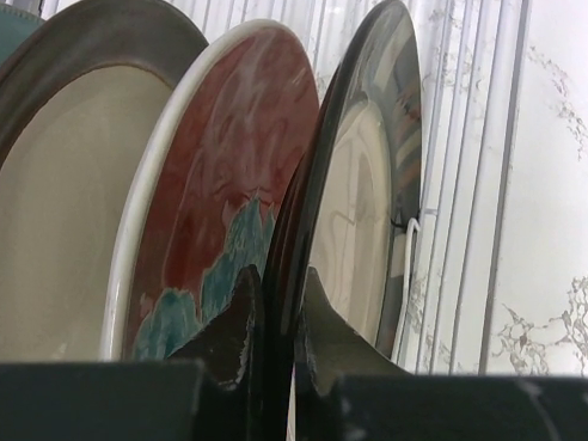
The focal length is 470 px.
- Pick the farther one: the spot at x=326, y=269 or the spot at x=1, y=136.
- the spot at x=326, y=269
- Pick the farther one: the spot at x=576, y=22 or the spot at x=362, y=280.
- the spot at x=576, y=22
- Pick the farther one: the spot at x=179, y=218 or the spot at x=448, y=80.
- the spot at x=448, y=80
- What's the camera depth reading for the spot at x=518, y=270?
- 12.0 inches
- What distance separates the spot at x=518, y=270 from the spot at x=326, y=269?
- 6.5 inches
